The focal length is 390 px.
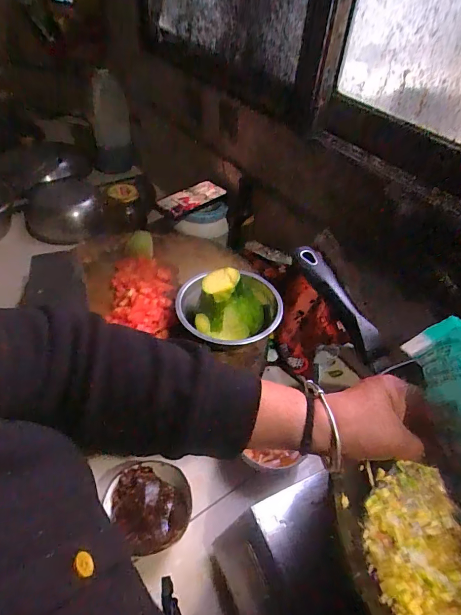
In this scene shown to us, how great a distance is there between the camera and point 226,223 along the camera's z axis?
2.707ft

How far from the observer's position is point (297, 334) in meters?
0.707

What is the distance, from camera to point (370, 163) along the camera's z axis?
60.2 cm

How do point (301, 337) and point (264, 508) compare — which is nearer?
point (264, 508)

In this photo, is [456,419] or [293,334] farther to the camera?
[293,334]

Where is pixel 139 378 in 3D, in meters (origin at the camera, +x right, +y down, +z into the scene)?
(-0.071, 0.055, 0.300)

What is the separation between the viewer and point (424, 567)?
382 millimetres

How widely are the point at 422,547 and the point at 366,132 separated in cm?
53.8

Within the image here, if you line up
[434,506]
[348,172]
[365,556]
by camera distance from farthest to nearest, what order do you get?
[348,172]
[434,506]
[365,556]

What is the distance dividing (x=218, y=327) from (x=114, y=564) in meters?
0.320

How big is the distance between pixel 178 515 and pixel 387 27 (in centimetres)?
72.4

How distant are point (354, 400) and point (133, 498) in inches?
13.36

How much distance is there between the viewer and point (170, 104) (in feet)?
2.829

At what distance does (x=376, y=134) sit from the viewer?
0.569m

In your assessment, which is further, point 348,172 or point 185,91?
point 185,91

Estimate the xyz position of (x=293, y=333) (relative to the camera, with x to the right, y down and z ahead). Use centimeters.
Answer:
(11.6, 4.7, 71.3)

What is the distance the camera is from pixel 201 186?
33.51 inches

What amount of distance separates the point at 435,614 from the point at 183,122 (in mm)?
942

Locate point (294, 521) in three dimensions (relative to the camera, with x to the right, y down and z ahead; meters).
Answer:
(0.077, 0.258, 0.466)

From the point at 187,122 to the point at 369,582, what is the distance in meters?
0.892

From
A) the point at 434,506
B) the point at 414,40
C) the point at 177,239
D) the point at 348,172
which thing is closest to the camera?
the point at 434,506

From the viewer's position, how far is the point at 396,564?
0.384 m

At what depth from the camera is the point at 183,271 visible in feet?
2.426
